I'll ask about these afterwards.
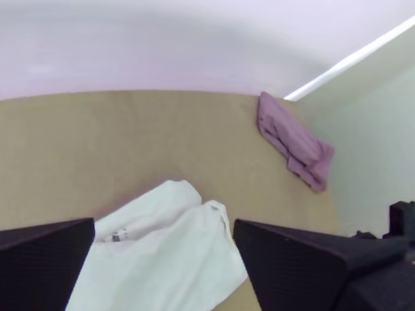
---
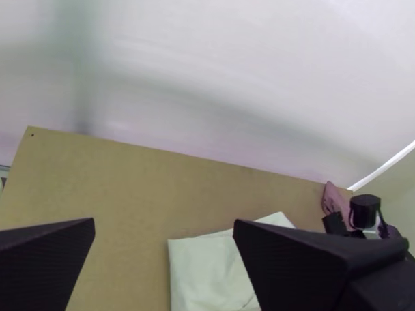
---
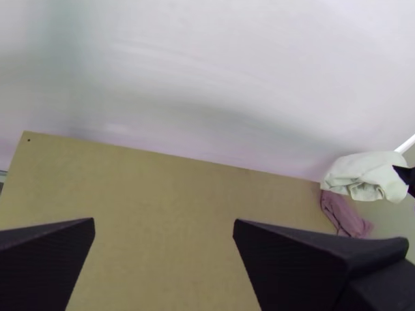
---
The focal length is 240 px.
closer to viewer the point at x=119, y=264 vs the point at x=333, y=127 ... The point at x=119, y=264.
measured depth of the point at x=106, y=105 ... 0.51 meters.
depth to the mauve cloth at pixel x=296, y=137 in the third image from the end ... 0.60 meters.
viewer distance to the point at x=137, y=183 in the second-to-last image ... 0.50 meters.
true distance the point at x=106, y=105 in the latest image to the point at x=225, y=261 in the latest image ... 0.45 meters.
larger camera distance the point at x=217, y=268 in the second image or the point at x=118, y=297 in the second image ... The point at x=217, y=268 in the second image.
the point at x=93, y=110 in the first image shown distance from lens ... 0.34 meters.
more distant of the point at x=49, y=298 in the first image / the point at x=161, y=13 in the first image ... The point at x=161, y=13 in the first image.
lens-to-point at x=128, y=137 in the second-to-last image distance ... 0.63 meters.
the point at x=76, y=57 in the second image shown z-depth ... 0.39 meters.
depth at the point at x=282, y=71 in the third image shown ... 0.51 meters.
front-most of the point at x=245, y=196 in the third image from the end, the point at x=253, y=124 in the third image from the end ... The point at x=245, y=196 in the third image from the end.
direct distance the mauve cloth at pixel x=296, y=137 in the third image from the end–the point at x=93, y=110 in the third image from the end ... 0.49 meters.
